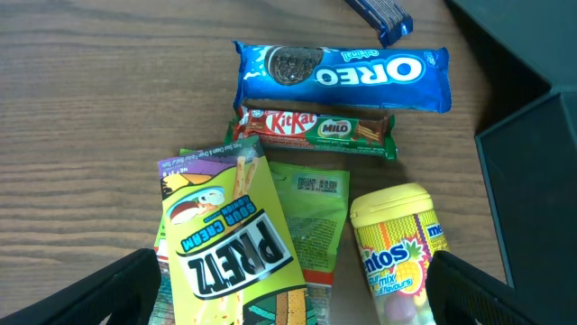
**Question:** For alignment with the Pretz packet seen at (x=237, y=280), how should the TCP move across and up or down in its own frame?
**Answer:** Jog 0.032 m left and 0.071 m down.

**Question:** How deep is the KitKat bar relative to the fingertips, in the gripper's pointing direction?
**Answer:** Something like 0.152 m.

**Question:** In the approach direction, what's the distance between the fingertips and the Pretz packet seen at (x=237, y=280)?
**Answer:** I'd say 0.058 m.

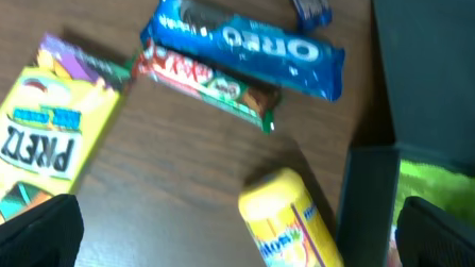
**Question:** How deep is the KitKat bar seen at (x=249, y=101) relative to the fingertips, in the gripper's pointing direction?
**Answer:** Something like 0.200 m.

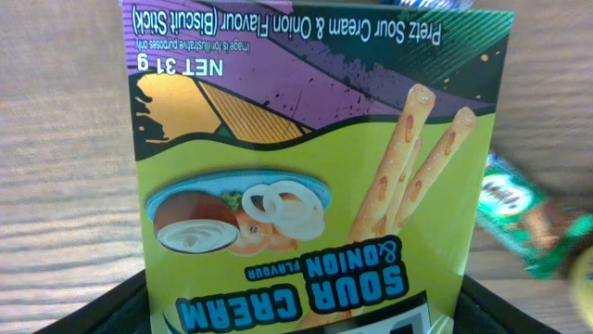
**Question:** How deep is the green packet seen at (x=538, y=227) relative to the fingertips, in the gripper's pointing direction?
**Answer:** Something like 0.041 m.

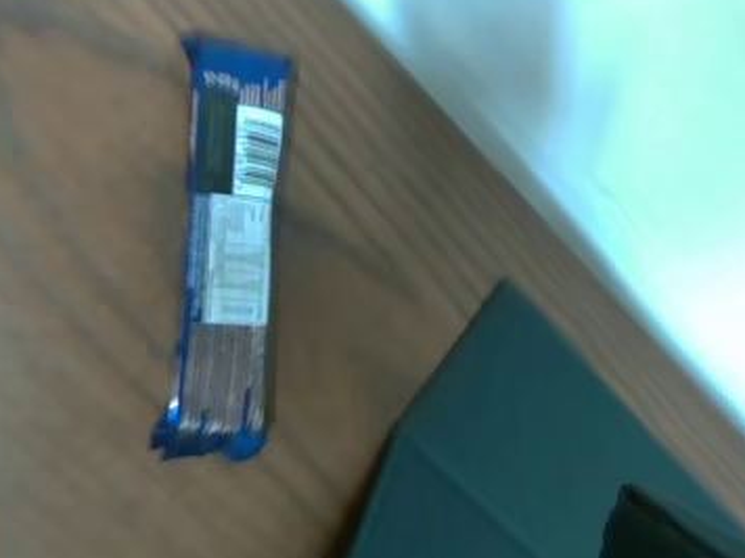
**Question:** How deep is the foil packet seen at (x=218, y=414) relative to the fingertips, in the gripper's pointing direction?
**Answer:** Something like 0.107 m.

